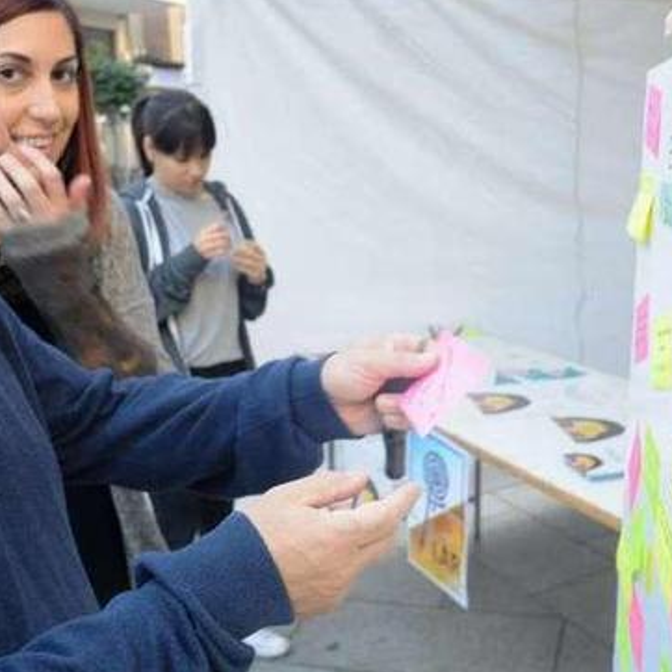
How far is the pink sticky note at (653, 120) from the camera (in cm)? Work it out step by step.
Edge pixels: (655, 84), (653, 156)
Physical size ≈ 9.5 cm
Size in pixels = sqrt((655 - 653)^2 + (156 - 84)^2) = 72 px
Focal length ≈ 860 px
Depth = focal length * physical size / size in pixels = 860 * 9.5 / 72 = 113.5 cm
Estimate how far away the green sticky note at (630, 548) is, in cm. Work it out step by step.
Edge pixels: (641, 506), (635, 581)
Physical size ≈ 10.9 cm
Size in pixels = sqrt((641 - 635)^2 + (581 - 506)^2) = 75 px
Depth = focal length * physical size / size in pixels = 860 * 10.9 / 75 = 125.0 cm
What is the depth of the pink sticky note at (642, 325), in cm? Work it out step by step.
Edge pixels: (643, 297), (640, 362)
Physical size ≈ 9.1 cm
Size in pixels = sqrt((643 - 640)^2 + (362 - 297)^2) = 65 px
Depth = focal length * physical size / size in pixels = 860 * 9.1 / 65 = 120.4 cm
